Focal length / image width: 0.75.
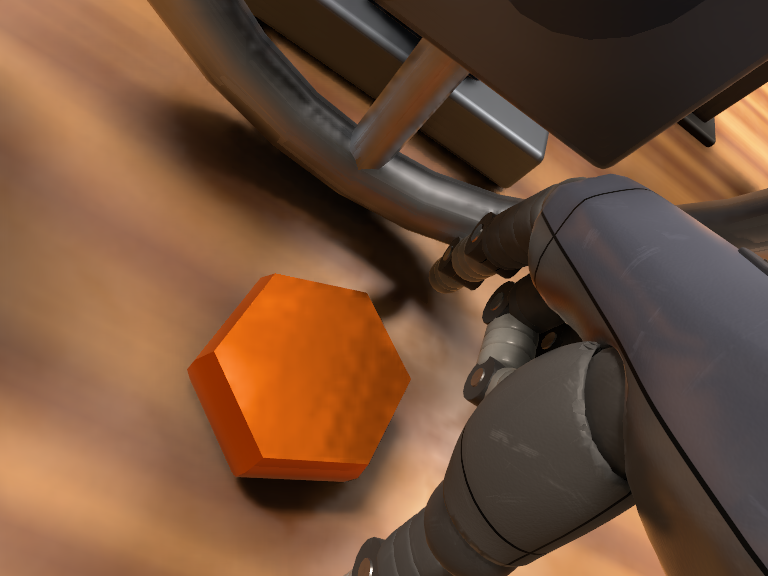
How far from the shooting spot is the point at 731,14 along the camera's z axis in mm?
120

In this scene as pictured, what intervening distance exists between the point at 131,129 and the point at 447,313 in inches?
5.56

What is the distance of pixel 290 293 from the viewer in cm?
18.1

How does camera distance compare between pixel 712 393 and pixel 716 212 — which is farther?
pixel 716 212

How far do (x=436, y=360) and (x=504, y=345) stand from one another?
0.068 metres

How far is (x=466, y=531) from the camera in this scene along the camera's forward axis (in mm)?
112

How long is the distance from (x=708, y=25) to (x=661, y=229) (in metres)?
0.051

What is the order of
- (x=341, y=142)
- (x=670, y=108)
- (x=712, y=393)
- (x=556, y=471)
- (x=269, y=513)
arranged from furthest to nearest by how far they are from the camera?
(x=341, y=142) > (x=269, y=513) > (x=670, y=108) > (x=556, y=471) > (x=712, y=393)

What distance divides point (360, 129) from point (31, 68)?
0.114 metres

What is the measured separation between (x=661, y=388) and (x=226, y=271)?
158 mm

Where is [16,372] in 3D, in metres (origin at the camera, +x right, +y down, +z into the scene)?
(-0.102, 0.024, 0.163)

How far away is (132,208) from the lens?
7.78 inches

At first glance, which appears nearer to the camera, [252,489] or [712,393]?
[712,393]

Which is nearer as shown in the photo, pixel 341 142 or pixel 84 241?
pixel 84 241

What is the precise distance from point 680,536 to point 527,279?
0.350 feet

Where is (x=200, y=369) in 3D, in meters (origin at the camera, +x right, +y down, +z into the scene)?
(-0.053, 0.023, 0.167)

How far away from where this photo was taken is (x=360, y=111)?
0.270m

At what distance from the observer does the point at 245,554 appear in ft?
0.570

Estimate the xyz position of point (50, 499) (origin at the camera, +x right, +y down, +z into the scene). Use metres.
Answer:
(-0.089, 0.056, 0.155)

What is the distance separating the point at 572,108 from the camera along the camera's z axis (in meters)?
0.147

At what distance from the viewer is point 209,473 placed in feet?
0.582

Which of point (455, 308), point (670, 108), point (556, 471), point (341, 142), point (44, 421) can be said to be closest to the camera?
point (556, 471)

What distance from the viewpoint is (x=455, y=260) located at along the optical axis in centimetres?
19.9
